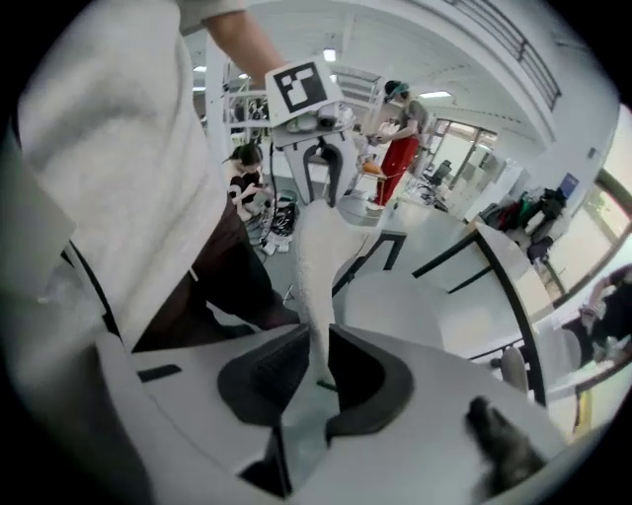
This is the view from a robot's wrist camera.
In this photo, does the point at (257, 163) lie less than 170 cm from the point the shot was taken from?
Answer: yes
